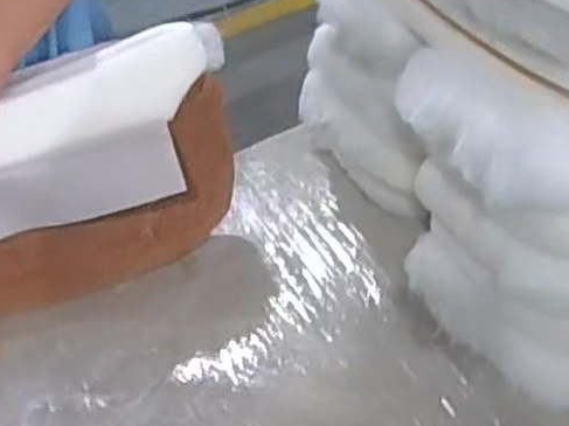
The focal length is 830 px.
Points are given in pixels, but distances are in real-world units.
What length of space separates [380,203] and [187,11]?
2033 millimetres

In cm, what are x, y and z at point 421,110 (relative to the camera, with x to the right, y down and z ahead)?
(10.7, -8.0, 65.7)

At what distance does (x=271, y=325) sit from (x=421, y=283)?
0.154 m

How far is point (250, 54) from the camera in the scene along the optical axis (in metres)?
2.448

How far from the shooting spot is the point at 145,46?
2.581ft

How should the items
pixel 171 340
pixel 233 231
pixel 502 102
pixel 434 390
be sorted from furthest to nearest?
1. pixel 233 231
2. pixel 171 340
3. pixel 434 390
4. pixel 502 102

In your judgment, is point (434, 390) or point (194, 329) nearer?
point (434, 390)

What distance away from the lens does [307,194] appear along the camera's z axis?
966mm

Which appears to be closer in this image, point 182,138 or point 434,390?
point 434,390

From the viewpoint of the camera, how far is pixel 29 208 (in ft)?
2.633

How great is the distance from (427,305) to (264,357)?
16.3cm

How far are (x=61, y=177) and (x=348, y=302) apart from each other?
0.305 metres

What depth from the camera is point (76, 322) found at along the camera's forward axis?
33.65 inches

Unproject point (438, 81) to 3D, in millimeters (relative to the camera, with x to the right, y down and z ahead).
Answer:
(119, -102, 649)

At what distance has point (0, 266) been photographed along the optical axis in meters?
0.846

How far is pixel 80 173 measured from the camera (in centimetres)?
78.6

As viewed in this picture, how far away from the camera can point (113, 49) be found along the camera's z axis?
79.4 centimetres

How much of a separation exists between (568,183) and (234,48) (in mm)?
1940

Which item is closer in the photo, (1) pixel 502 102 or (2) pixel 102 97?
(1) pixel 502 102

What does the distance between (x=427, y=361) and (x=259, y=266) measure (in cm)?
21.3

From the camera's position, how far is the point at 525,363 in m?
0.695

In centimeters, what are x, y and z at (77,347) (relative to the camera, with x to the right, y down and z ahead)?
(-20.6, 13.4, 82.7)

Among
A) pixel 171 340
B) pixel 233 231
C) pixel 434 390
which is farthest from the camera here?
pixel 233 231
